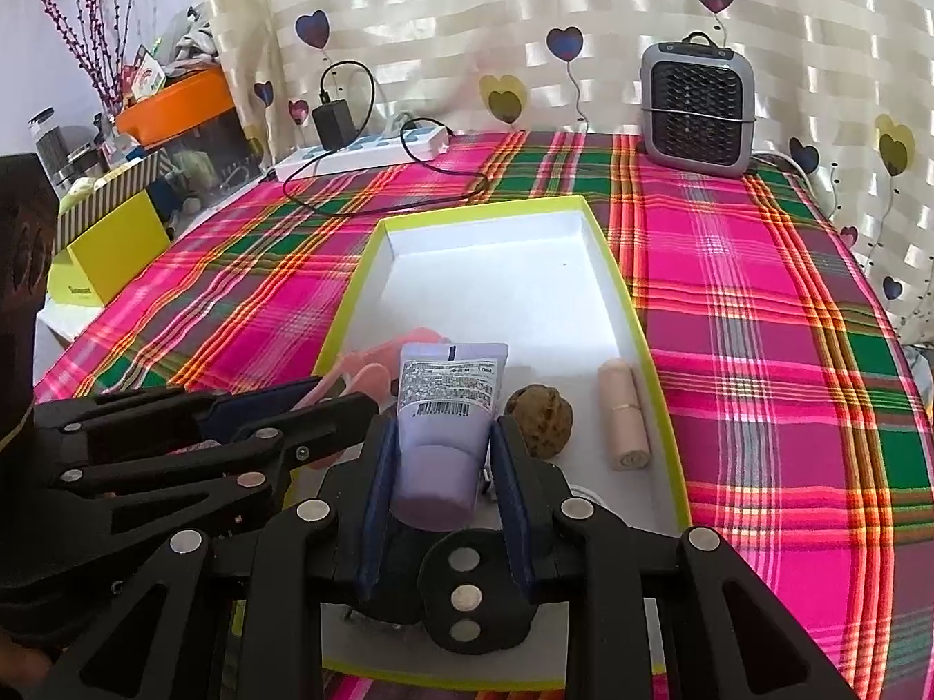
Which edge should a side-to-side scan start from, left or right, if the beige cylinder @ 624,415 is meant to come ahead of the soft lilac tube?
right
If a sideways scanning beam hits the beige cylinder @ 624,415 after the soft lilac tube, is it travelling toward the right or left?
right
